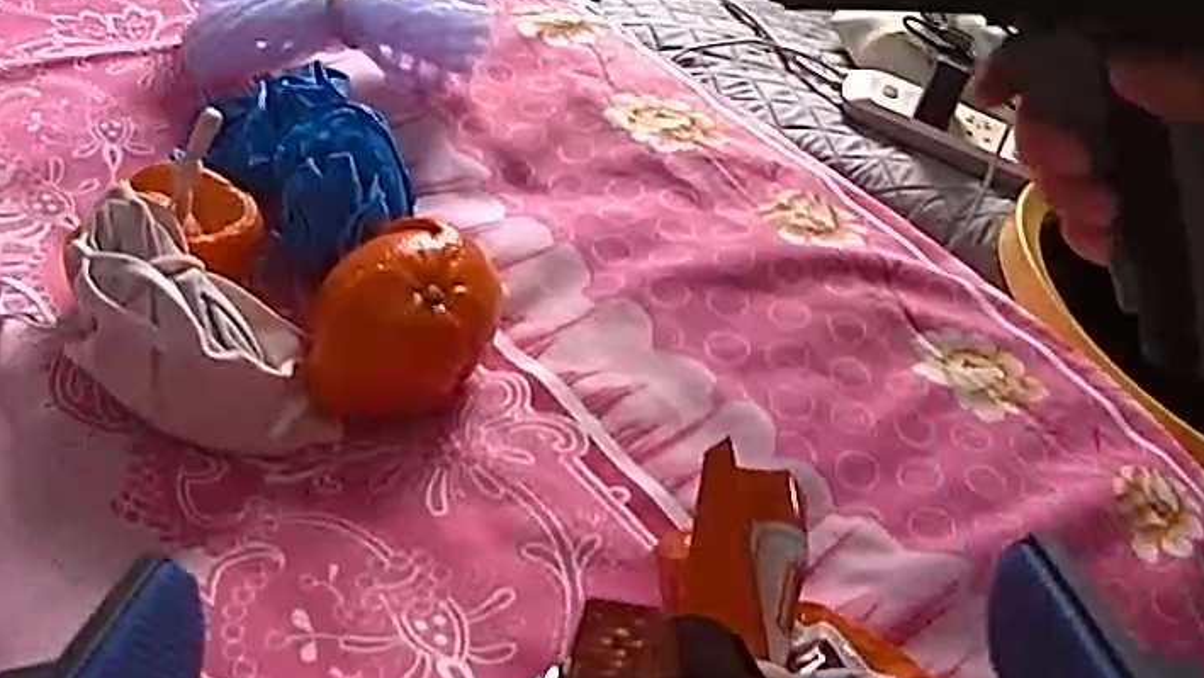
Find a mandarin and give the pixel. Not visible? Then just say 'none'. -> <408, 318>
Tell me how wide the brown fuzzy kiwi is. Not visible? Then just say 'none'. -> none
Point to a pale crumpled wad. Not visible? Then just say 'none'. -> <187, 335>
